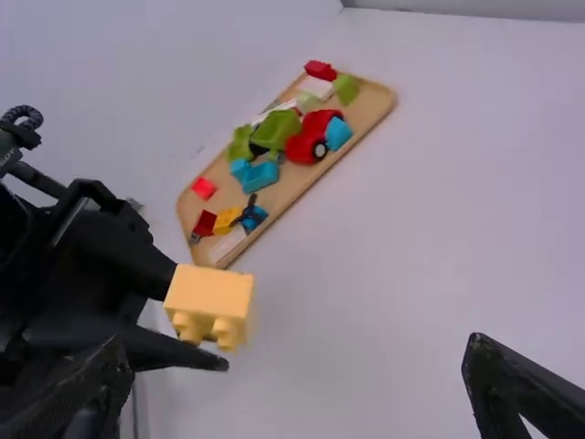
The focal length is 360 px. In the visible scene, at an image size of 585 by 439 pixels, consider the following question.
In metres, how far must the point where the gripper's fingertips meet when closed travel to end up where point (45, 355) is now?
0.114

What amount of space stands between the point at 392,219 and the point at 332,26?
1.859 ft

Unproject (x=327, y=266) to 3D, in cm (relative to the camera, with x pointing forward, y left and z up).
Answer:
(40.1, -3.8, -4.8)

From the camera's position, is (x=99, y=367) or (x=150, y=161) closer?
(x=99, y=367)

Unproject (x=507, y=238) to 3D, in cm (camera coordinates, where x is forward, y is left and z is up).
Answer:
(30.2, -18.2, -1.2)

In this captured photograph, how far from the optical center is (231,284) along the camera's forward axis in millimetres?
143

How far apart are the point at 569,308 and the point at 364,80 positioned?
1.371 feet

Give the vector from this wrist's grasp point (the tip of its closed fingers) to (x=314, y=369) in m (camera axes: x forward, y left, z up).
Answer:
(0.246, -0.020, -0.104)

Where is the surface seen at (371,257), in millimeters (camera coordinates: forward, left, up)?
(374, -81, -35)

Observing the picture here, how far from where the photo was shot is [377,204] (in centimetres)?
41.0

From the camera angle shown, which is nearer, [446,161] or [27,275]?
[27,275]

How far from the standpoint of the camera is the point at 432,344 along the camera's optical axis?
29.1 cm

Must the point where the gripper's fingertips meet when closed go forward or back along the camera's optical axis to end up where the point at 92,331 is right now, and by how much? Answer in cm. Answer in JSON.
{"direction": "forward", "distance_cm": 5.1}

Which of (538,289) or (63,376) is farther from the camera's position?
(538,289)

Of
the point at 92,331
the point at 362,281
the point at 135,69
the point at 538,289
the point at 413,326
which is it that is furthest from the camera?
the point at 135,69

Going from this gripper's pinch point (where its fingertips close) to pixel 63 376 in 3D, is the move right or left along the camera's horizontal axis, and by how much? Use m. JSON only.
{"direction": "left", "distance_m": 0.047}

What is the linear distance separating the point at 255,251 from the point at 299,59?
1.570 feet

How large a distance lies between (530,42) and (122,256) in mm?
485

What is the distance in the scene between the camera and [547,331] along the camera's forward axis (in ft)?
0.821

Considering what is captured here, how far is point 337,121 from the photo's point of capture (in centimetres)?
48.5

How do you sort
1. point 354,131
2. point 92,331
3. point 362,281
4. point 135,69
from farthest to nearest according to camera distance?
point 135,69, point 354,131, point 362,281, point 92,331

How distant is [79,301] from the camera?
0.552 feet

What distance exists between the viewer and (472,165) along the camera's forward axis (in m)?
0.363

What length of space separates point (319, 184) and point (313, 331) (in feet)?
0.677

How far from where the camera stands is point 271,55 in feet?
2.502

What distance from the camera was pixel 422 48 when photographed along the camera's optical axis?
1.733 feet

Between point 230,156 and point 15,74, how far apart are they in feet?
1.316
